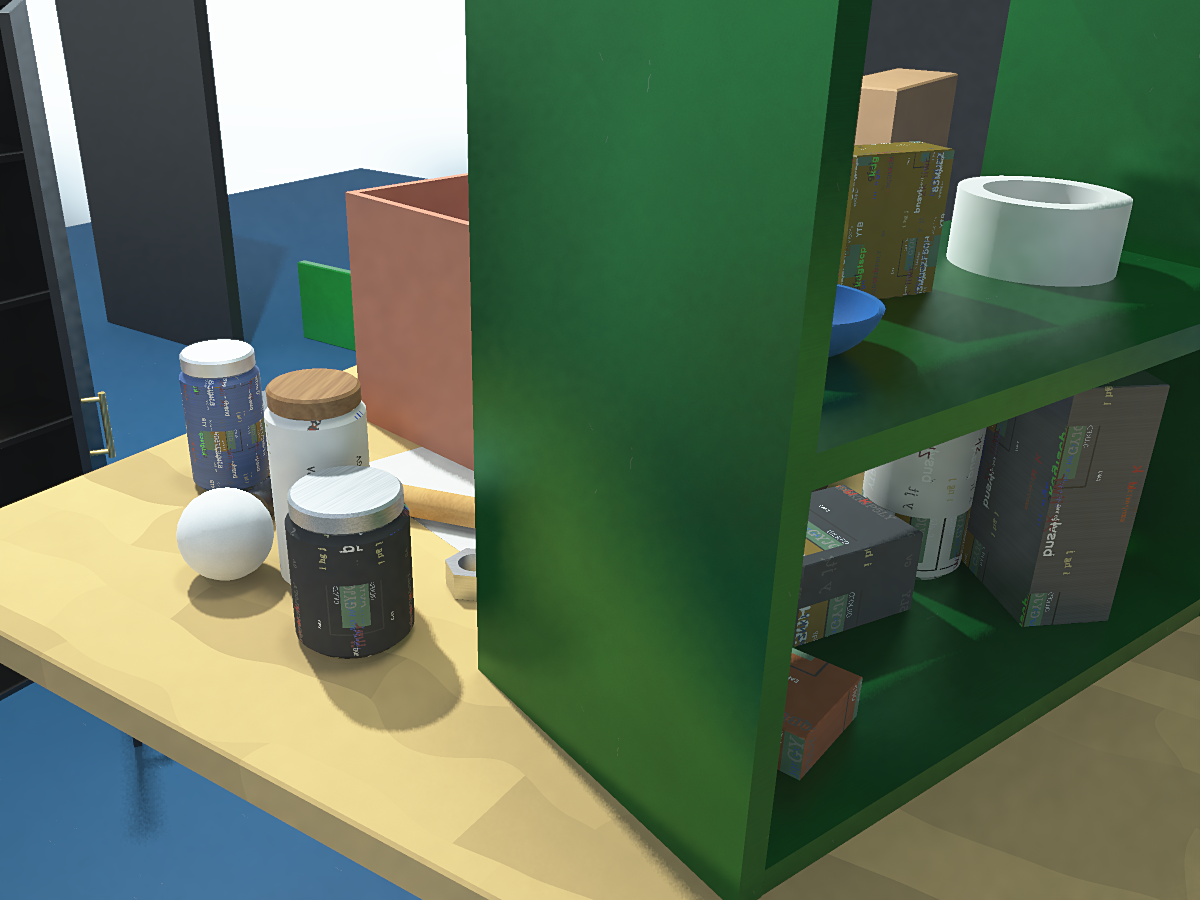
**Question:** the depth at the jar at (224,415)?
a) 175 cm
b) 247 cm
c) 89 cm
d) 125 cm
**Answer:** c

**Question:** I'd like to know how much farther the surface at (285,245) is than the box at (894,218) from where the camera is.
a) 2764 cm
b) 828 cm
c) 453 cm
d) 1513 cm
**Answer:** c

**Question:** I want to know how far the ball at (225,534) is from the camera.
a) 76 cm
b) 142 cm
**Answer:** a

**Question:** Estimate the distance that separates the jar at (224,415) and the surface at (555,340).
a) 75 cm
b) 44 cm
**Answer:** b

